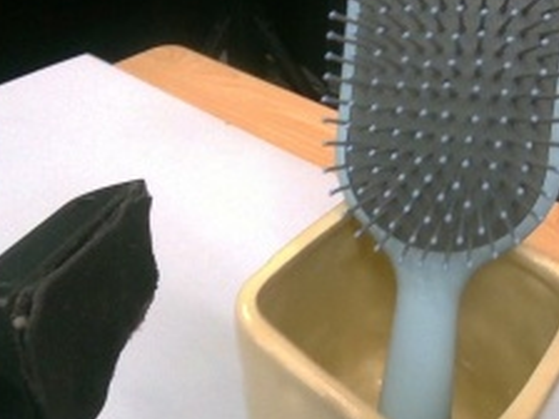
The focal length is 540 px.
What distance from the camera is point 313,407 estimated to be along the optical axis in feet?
0.458

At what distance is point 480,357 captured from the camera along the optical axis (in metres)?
0.208

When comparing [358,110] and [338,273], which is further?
[338,273]

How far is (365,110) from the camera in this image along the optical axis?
15.9 centimetres

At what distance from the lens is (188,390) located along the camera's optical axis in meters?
0.261

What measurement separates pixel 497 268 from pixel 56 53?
128.2cm

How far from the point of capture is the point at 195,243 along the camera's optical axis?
13.21 inches

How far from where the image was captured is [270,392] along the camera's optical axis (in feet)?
0.506

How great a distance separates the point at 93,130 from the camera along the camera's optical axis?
1.423 ft

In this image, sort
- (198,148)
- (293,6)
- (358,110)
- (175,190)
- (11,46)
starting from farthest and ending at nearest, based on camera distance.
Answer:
(293,6) → (11,46) → (198,148) → (175,190) → (358,110)

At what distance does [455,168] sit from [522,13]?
45 millimetres

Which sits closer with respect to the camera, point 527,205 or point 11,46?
point 527,205

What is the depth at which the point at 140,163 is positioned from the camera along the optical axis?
15.73 inches

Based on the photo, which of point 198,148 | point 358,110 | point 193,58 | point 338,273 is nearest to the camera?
point 358,110

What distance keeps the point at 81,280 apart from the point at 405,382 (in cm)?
13.1

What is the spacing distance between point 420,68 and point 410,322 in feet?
0.263

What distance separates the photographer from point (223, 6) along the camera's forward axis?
1460mm

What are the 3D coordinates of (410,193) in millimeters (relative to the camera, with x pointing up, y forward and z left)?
(5, 159, -39)

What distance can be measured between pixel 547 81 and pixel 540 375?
0.076 meters

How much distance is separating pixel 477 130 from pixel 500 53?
21 mm

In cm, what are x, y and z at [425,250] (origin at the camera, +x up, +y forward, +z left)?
(-1.3, 16.4, -4.5)

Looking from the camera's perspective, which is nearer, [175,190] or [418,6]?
[418,6]

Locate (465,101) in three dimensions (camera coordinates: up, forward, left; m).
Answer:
(0.030, 0.143, -0.051)
